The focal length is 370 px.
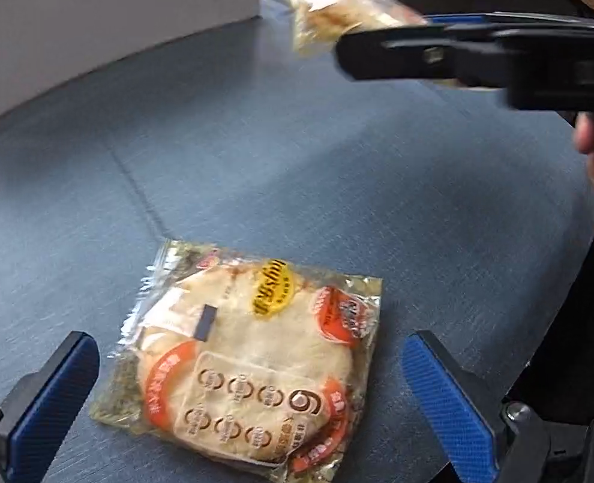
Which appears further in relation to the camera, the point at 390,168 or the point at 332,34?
the point at 390,168

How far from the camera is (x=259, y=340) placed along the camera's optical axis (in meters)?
0.12

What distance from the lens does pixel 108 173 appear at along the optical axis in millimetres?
177

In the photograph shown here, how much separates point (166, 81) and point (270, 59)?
0.255 feet

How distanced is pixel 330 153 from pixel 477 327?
117 mm

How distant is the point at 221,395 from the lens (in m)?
0.11

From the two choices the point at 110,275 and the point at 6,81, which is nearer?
the point at 110,275

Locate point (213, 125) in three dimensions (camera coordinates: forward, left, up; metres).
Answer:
(0.203, 0.047, 0.068)

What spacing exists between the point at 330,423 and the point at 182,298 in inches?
2.65

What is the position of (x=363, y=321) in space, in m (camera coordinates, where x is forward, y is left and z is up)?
(0.137, -0.026, -0.030)

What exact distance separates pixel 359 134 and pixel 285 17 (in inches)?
6.65

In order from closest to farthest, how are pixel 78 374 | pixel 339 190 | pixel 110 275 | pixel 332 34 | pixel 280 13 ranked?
1. pixel 78 374
2. pixel 332 34
3. pixel 110 275
4. pixel 339 190
5. pixel 280 13

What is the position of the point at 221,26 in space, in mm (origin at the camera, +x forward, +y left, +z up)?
(275, 61, 187)

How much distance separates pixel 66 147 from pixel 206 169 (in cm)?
9.3

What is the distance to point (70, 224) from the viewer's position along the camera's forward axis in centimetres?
15.8

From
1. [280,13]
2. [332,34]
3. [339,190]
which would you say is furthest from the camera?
[280,13]

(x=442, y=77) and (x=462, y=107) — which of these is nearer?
(x=442, y=77)

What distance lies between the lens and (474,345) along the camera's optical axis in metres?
0.14

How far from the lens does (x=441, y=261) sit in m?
0.17

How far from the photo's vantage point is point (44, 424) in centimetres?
6.5

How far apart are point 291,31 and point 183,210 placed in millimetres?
201

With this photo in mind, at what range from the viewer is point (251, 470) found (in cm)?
10.5

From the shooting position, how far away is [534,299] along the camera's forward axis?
0.16 metres
